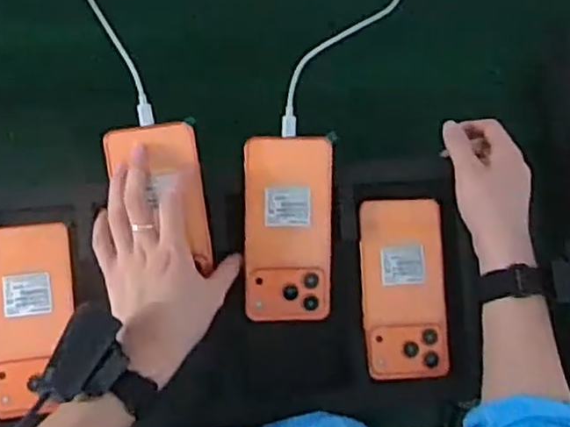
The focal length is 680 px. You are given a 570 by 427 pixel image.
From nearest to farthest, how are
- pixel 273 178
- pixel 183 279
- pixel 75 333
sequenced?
1. pixel 75 333
2. pixel 183 279
3. pixel 273 178

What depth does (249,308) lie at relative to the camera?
599 mm

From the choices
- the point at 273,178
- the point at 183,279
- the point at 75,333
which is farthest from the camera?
the point at 273,178

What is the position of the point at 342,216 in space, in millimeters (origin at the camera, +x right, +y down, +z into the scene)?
(52, 2, 612)

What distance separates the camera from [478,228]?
583 millimetres

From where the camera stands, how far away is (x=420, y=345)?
607 millimetres

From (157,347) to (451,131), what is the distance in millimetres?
327

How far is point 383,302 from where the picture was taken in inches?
23.98

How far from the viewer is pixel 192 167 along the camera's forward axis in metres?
0.58

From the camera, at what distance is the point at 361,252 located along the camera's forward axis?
2.016 feet

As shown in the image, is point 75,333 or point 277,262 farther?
point 277,262

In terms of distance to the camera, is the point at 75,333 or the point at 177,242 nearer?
the point at 75,333

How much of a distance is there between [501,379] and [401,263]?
13.2cm

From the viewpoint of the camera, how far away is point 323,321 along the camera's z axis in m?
0.60

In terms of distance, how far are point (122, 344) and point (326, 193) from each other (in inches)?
8.57

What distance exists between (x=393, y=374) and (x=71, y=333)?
0.28m

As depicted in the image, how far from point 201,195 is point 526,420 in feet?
1.03

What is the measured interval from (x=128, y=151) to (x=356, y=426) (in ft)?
0.98

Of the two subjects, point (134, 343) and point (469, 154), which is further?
point (469, 154)

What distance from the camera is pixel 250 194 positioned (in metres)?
0.59

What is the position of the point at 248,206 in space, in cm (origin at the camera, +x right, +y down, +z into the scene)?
(-3.2, -0.6, 59.3)

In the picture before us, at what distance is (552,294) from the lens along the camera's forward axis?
54.5 centimetres

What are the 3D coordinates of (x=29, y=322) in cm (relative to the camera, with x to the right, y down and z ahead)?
(-22.1, 9.4, 58.3)
